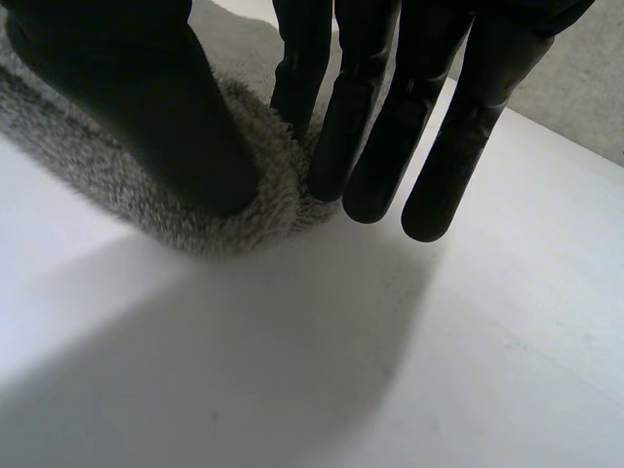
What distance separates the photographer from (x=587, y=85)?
1.748ft

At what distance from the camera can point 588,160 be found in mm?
517

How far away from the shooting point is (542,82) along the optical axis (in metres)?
0.558

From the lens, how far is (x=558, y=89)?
1.811 ft

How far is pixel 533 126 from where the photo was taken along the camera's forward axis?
1.774 feet

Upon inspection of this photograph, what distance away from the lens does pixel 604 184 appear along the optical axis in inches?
18.80

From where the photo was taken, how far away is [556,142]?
0.526 metres
